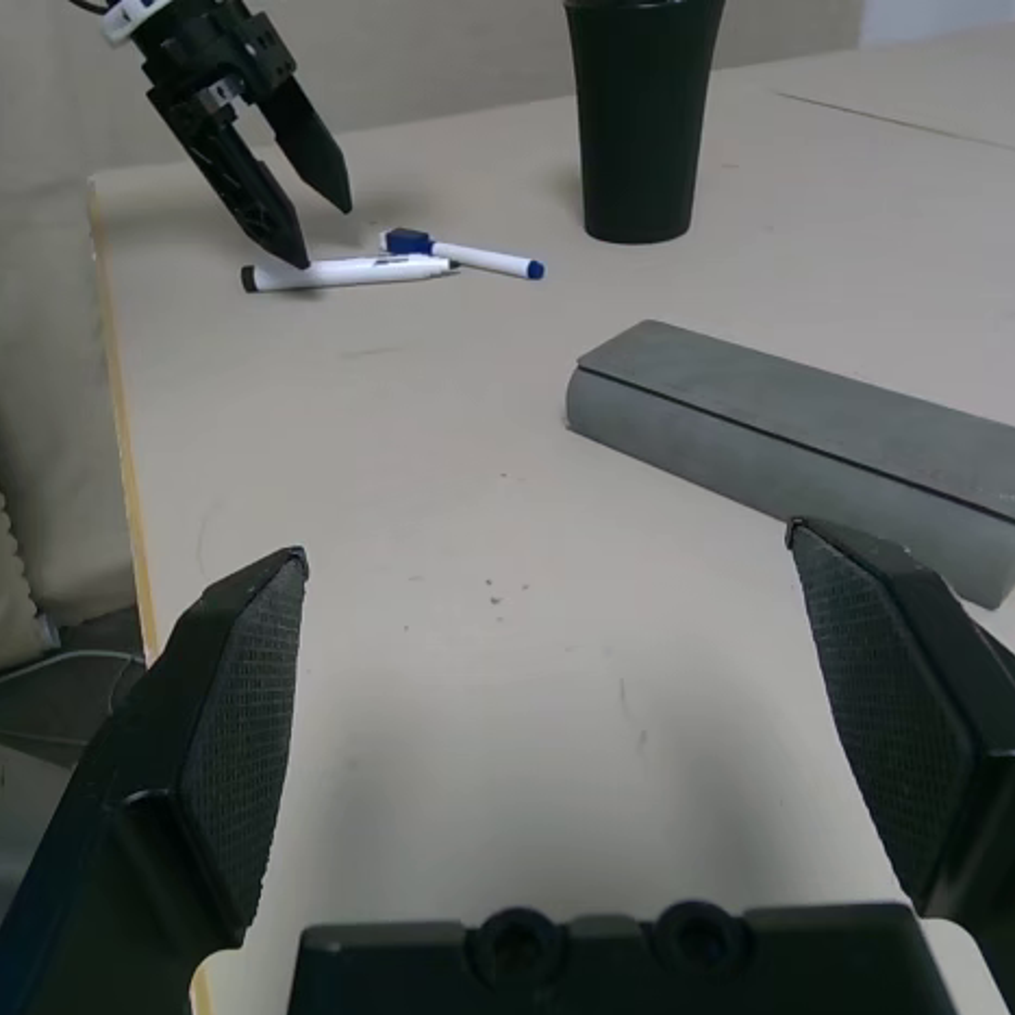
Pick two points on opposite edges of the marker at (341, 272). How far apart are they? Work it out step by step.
True span ≈ 10.5 cm
Edge pixels: (242, 280), (452, 264)
Span in pixels = sqrt((452 - 242)^2 + (280 - 264)^2) = 211 px
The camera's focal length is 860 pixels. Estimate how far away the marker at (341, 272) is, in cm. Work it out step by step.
Distance from the camera = focal length * true span / span in pixels = 860 * 10.5 / 211 = 42.8 cm
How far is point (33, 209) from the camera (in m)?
0.955
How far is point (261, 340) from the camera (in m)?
0.385
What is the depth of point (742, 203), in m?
0.491
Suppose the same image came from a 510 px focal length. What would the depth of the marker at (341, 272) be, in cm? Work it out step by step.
Distance from the camera = focal length * true span / span in pixels = 510 * 10.5 / 211 = 25.4 cm
